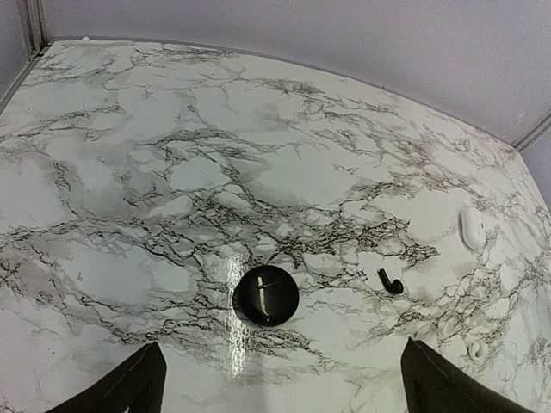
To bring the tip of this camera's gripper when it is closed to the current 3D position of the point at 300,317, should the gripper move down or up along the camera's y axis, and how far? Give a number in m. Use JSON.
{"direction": "down", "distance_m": 0.034}

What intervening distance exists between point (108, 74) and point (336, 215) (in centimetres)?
33.5

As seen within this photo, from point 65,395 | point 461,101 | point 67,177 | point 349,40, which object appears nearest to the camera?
point 65,395

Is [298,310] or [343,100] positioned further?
[343,100]

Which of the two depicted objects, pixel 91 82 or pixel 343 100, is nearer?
pixel 91 82

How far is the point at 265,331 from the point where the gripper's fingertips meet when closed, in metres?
0.132

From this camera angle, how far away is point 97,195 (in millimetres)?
226

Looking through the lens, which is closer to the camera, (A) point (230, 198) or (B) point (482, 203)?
(A) point (230, 198)

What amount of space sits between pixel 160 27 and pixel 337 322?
0.475 m

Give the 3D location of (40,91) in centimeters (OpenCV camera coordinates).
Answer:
(-30.1, -15.2, 25.7)

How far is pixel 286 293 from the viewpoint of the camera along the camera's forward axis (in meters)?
0.223

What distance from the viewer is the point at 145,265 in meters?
0.213

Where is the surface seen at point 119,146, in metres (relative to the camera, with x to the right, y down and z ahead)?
(-0.163, -0.066, 0.258)

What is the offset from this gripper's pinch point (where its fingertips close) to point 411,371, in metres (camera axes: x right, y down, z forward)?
(0.045, 0.002, -0.009)

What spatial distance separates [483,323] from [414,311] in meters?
0.127

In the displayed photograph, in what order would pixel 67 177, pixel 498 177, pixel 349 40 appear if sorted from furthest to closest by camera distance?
pixel 498 177, pixel 349 40, pixel 67 177

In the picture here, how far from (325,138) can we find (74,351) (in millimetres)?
344

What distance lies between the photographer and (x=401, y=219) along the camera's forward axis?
1.068 feet

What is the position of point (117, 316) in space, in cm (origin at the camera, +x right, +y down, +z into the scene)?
(-12.3, 7.8, 18.6)

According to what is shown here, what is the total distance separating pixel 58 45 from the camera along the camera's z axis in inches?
11.98

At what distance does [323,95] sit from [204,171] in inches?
9.05

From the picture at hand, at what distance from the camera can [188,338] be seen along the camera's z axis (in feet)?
0.646

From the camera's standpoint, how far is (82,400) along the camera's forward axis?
0.171ft

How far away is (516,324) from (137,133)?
21.85 inches

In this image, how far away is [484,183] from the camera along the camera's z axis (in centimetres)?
45.1

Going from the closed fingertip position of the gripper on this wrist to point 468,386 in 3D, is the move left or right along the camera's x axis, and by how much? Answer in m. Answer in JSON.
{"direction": "right", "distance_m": 0.049}

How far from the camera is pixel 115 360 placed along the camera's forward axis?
0.557 ft
